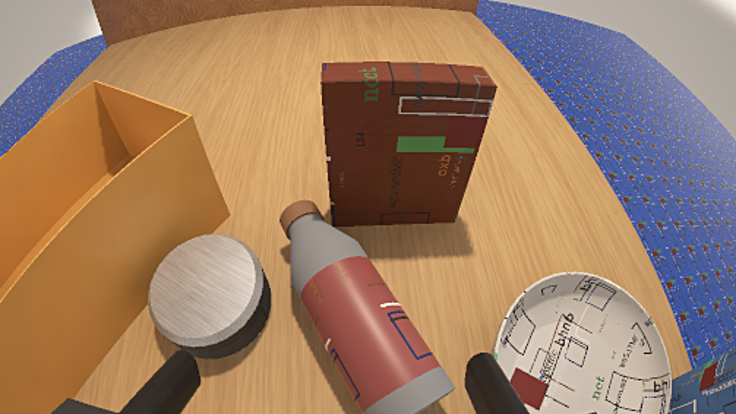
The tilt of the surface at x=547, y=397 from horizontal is 0 degrees.
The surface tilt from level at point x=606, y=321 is 36 degrees.
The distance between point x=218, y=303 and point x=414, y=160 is 15.6 cm.
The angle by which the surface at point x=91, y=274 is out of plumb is 0 degrees.
